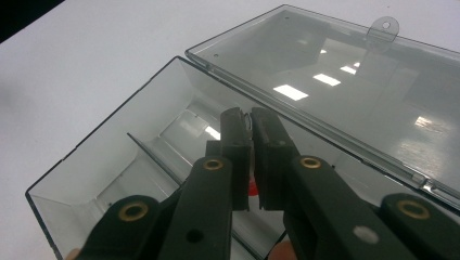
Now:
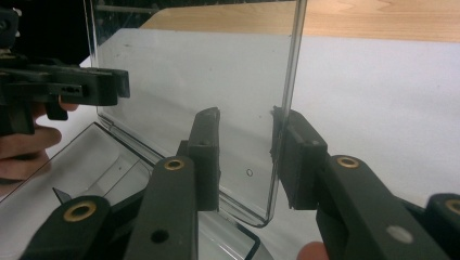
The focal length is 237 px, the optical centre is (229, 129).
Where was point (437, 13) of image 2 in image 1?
out of view
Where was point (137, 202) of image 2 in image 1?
on the gripper
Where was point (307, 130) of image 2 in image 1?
on the gripper
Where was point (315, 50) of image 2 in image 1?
[445, 14]
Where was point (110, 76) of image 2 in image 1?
moved
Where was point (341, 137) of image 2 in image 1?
out of view
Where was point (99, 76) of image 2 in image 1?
moved
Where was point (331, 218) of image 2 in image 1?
on the gripper
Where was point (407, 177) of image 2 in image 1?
out of view
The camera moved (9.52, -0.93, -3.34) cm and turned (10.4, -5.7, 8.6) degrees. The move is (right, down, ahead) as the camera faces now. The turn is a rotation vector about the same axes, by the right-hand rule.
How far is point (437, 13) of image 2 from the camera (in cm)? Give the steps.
Match in image 1: out of view, so can't triangulate
Estimated depth ≈ 21.3 cm
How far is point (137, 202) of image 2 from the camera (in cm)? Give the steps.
Match in image 1: it moves with the camera, so can't triangulate
Estimated depth ≈ 6.8 cm
